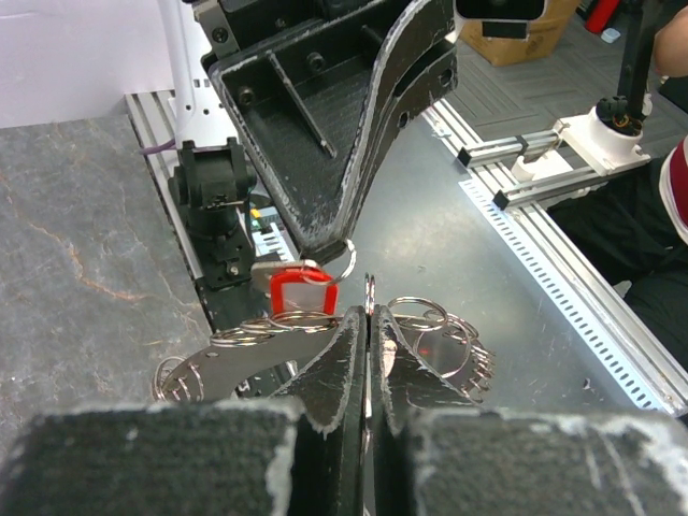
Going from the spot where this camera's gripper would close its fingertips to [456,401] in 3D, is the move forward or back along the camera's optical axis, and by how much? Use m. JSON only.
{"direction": "back", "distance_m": 0.073}

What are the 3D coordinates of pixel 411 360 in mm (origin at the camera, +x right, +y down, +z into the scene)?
(14, 22, 98)

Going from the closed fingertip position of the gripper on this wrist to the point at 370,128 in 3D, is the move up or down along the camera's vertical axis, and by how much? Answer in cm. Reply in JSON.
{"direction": "up", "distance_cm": 6.5}

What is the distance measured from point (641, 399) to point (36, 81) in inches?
38.07

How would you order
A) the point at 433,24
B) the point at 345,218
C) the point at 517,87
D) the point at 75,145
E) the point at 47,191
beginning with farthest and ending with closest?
the point at 517,87
the point at 75,145
the point at 47,191
the point at 433,24
the point at 345,218

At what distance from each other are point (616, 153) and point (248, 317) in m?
0.757

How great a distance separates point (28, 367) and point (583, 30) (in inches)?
160.41

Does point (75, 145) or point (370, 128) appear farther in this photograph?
point (75, 145)

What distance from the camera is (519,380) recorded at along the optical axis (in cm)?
58.9

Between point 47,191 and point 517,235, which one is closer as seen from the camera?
point 47,191

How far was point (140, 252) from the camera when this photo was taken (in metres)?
0.605

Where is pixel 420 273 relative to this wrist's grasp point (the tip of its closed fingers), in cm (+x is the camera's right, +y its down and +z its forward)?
(10.4, 0.3, 51.7)

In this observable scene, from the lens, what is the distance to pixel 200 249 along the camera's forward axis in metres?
0.612

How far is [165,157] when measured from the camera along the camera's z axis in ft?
2.311

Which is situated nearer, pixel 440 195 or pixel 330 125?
pixel 330 125

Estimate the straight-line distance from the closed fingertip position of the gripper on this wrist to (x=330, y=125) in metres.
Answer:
0.071

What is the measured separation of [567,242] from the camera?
2.515 ft

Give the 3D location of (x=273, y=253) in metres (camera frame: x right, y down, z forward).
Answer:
(-0.095, -0.007, 0.642)

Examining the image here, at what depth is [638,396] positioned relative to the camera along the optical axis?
60.6 centimetres

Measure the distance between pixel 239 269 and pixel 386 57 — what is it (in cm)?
46.8

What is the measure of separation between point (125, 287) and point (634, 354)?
0.699 meters

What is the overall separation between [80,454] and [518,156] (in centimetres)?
93.2

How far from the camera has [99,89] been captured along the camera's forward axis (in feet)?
2.458

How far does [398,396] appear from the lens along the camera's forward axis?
79 mm

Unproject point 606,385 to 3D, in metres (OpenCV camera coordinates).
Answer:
(0.360, 0.174, 0.608)

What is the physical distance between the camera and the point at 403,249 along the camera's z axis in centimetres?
68.9

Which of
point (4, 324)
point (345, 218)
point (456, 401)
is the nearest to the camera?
point (456, 401)
